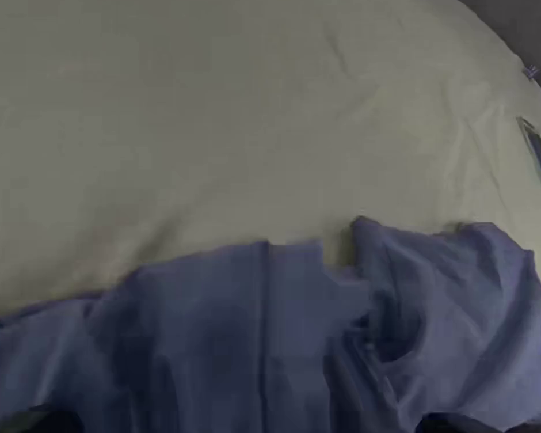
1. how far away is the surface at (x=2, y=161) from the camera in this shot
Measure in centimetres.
14.2 cm or so.
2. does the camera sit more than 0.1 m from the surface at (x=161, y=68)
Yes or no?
yes
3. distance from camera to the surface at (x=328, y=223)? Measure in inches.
The camera is 7.8 in from the surface at (x=328, y=223).
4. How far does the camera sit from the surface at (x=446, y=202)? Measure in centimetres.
I'd estimate 25.9 cm.
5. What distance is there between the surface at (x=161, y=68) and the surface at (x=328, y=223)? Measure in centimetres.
Roughly 15.9 cm.
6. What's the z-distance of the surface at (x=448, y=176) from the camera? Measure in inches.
The depth is 11.0 in.
